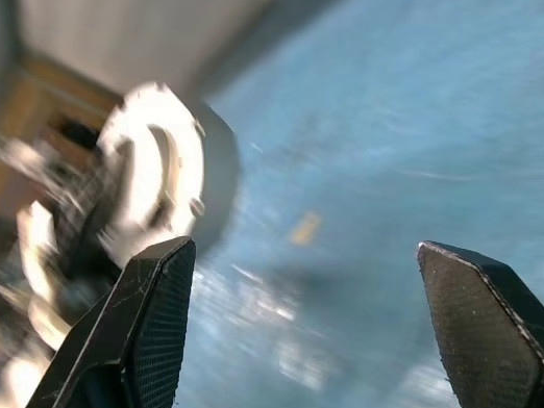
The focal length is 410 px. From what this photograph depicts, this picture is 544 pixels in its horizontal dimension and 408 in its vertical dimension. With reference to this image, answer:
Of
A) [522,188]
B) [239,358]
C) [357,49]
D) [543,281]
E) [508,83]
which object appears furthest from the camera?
[357,49]

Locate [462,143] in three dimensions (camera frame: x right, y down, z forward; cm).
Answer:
(9.9, -3.2, 21.8)

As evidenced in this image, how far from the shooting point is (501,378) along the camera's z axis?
0.229ft

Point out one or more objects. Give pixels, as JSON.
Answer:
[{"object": "housing", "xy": [153, 176]}]

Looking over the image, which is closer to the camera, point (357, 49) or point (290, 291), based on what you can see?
point (290, 291)

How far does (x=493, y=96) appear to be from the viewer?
213 mm

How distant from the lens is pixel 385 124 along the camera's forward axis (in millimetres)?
279

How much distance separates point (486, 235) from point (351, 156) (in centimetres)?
12.7

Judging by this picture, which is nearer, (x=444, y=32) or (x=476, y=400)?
(x=476, y=400)

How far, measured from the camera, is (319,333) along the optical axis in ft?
0.804

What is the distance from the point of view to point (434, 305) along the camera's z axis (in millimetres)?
99

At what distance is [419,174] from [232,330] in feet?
0.617

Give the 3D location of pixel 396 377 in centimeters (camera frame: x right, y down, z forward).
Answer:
(5.7, 8.0, 19.0)

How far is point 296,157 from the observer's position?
1.192 feet

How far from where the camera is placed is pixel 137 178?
175 mm

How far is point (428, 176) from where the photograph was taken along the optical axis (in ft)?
0.745

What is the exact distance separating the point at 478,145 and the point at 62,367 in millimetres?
208

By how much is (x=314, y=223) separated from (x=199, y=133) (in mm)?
157
